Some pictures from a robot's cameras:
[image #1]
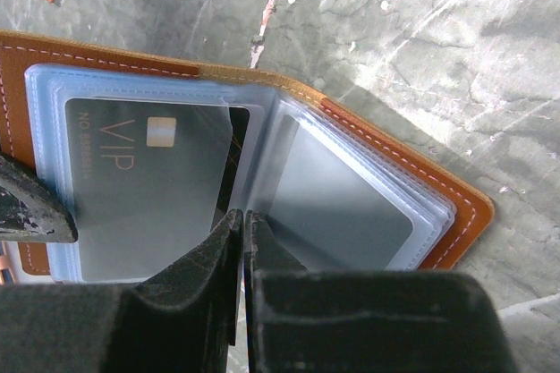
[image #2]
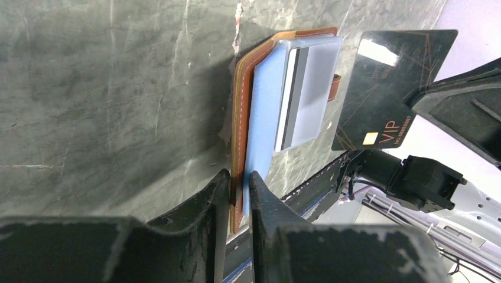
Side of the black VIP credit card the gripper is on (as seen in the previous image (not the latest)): right
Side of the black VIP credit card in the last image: right.
